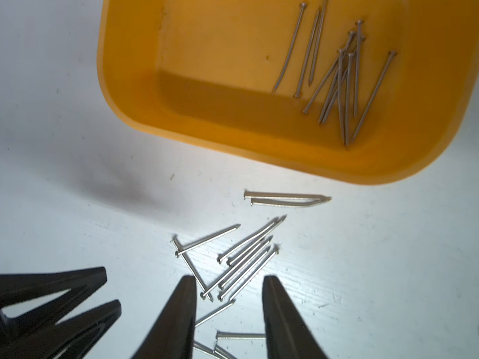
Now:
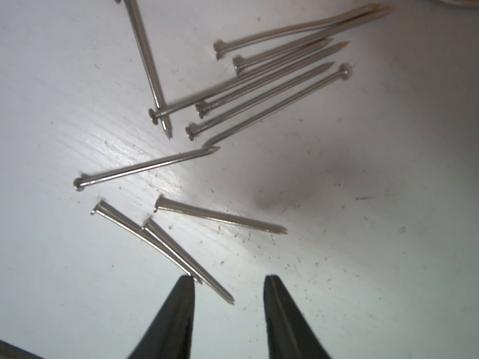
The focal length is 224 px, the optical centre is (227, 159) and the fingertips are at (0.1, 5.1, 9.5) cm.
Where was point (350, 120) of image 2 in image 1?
[292, 267]
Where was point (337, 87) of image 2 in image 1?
[277, 255]
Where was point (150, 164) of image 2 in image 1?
[208, 315]
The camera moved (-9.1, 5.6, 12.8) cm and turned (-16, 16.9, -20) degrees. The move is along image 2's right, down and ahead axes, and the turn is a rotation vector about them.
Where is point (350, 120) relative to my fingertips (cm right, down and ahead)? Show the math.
Match in image 1: (292, 267)
Lens distortion: small
With the camera's turn undone = (292, 267) rotated by (16, -16.9, 20) degrees = (196, 200)
Shift in x = 196 - 350 = -154 px
Pixels from centre = 196 - 227 = -31 px
Depth = (focal length · move right - pixels from centre · move ahead) / shift = (224 · (-9.1) - (-31) · 12.8) / (-154) = (-2038.4 - (-396.8)) / (-154) = -1641.6 / (-154) = 10.7 cm
Right of the camera = (x - centre x) · depth / focal length = (350 - 227) · 10.7 / 224 = 5.9 cm
Down from the camera = (y - centre y) · depth / focal length = (120 - 159) · 10.7 / 224 = -1.9 cm
From the fingertips = (right, down, depth) - fingertips = (5.9, -1.9, 10.7) - (0.1, 5.1, 9.5) = (5.8, -7.0, 1.2) cm
Would the fingertips close on that exact spot? no
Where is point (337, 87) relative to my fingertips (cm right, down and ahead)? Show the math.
Match in image 1: (277, 255)
Lens distortion: small
With the camera's turn undone = (277, 255) rotated by (16, -16.9, 20) degrees = (187, 187)
Shift in x = 187 - 337 = -150 px
Pixels from centre = 187 - 227 = -40 px
Depth = (focal length · move right - pixels from centre · move ahead) / shift = (224 · (-9.1) - (-40) · 12.8) / (-150) = (-2038.4 - (-512)) / (-150) = -1526.4 / (-150) = 10.2 cm
Right of the camera ≈ 5.0 cm
Down from the camera ≈ -3.1 cm
From the fingertips = (right, down, depth) - fingertips = (5.0, -3.1, 10.2) - (0.1, 5.1, 9.5) = (4.9, -8.2, 0.7) cm
Would the fingertips close on that exact spot? no
